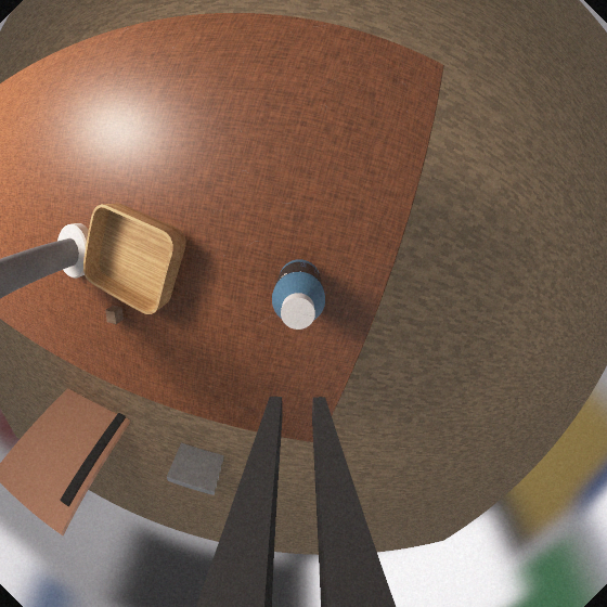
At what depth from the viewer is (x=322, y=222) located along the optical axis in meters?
0.304

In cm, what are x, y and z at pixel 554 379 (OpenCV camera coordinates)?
(240.4, 73.2, 154.3)

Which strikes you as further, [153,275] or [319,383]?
[319,383]

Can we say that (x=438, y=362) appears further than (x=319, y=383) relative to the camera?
Yes

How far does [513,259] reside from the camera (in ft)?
3.840

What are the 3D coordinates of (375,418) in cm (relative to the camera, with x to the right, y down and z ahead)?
(48.2, 77.2, 155.6)

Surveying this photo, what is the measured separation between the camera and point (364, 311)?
0.345m

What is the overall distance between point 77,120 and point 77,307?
1.094ft

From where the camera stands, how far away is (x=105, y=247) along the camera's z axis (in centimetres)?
30.6

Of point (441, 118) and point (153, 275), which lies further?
point (441, 118)

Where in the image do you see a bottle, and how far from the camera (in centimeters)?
(298, 294), 22.7 centimeters

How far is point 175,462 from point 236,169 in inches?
78.98

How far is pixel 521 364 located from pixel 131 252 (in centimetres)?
231.5

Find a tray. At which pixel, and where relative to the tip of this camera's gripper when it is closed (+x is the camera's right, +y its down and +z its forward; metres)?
[132, 256], offset (-0.245, -0.114, 0.203)

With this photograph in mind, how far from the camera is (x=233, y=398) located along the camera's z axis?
40.0 cm

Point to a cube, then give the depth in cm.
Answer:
(114,314), 32.4 cm

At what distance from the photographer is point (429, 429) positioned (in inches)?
63.99

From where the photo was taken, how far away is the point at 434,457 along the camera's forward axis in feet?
5.824

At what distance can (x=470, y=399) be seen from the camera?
153.4cm

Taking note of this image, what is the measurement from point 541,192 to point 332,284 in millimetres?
1741
